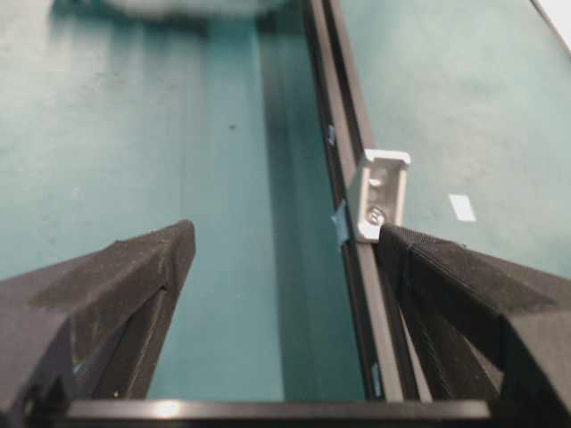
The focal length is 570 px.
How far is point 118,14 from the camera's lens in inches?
14.53

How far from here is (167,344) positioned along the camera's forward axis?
0.756 ft

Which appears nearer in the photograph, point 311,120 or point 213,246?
point 213,246

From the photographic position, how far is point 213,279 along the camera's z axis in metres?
0.25

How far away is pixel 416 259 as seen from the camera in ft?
0.43

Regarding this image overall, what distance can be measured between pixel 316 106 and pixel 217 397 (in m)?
0.19

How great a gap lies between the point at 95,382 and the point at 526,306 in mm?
90

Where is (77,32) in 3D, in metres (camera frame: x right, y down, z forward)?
(-0.123, -0.110, 0.350)

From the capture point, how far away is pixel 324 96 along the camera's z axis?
0.30 metres

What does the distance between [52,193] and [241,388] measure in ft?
0.42

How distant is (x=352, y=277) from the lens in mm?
235

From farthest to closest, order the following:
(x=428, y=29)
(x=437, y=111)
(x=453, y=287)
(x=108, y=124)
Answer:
(x=428, y=29)
(x=437, y=111)
(x=108, y=124)
(x=453, y=287)

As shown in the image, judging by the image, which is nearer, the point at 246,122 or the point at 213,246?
the point at 213,246

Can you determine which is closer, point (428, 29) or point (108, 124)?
point (108, 124)

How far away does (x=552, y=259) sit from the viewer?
0.29 meters

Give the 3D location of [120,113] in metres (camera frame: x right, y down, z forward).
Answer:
(-0.085, -0.053, 0.311)

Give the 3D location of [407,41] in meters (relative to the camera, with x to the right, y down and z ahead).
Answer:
(0.094, -0.120, 0.403)

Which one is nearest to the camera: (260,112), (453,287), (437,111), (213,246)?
(453,287)

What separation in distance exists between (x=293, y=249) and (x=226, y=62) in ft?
0.47

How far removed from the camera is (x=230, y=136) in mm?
314

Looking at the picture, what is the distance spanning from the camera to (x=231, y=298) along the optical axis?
249mm

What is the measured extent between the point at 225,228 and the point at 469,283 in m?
0.18

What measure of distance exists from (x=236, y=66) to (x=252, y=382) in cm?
20.5
